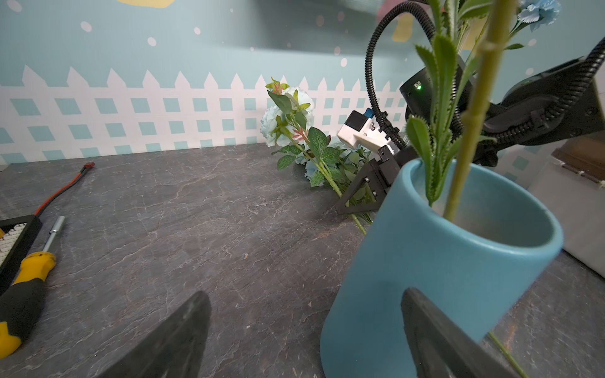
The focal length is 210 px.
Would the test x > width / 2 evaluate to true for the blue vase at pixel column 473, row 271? Yes
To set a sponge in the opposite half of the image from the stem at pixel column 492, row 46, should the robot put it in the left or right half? Left
